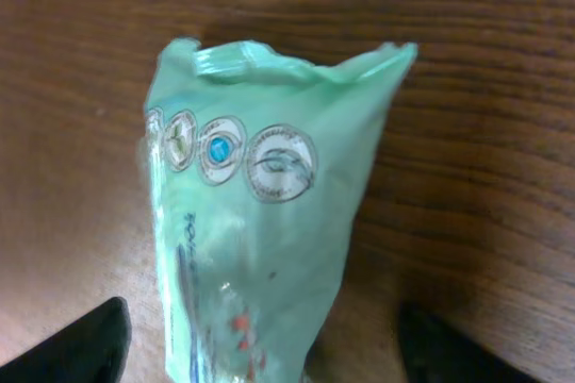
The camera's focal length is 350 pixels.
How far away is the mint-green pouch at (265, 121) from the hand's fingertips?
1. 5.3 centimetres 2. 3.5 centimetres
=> 1
